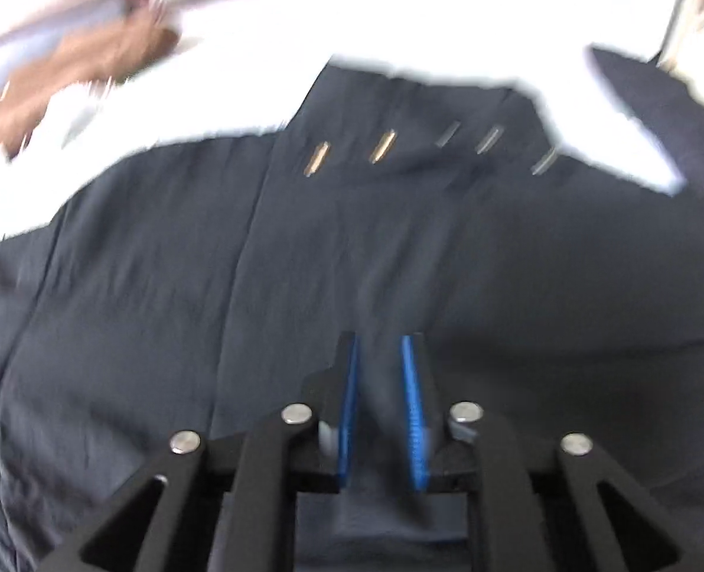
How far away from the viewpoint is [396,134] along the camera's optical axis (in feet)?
0.773

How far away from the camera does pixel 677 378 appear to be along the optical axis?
125mm

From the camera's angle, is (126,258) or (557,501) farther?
(126,258)

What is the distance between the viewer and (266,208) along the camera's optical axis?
0.208 meters

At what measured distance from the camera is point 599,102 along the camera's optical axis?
0.431 m

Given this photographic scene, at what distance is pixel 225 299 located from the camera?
0.174m

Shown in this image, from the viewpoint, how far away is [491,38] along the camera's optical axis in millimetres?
593

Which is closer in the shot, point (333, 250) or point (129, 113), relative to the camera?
point (333, 250)

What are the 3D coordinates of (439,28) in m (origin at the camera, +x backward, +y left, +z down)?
(-0.606, -0.177, -0.538)

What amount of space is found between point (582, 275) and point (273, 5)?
0.989 m

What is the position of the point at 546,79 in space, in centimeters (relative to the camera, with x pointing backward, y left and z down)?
(-46.2, -31.7, -33.6)

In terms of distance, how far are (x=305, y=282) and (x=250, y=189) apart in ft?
0.279

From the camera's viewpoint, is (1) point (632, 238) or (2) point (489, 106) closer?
(1) point (632, 238)

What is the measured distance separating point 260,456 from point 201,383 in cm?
10.0

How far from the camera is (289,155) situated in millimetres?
240

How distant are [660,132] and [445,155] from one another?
348mm

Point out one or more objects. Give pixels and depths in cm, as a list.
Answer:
- large black jacket (170,308): 17.1 cm

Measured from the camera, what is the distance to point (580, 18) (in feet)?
3.893
